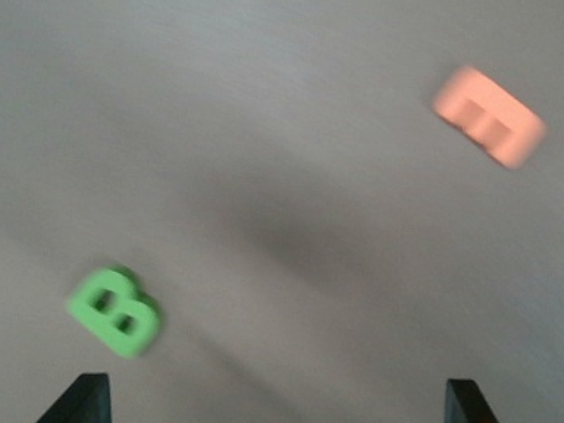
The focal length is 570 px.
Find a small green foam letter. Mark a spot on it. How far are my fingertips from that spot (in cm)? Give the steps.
Where the fingertips would meet: pixel (278, 405), depth ≈ 16.4 cm
Small green foam letter: pixel (109, 304), depth ≈ 21.6 cm
Forward = object depth − fingertip depth = 21.6 − 16.4 = 5.2 cm
Right of the fingertips ≈ -6.8 cm
Down from the fingertips ≈ -1.9 cm
Total distance = √(forward² + right² + down²) = √(5.2² + (-6.8)² + (-1.9)²) = 8.8 cm
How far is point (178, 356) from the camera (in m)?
0.220
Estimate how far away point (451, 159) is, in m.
0.209
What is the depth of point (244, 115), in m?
0.210
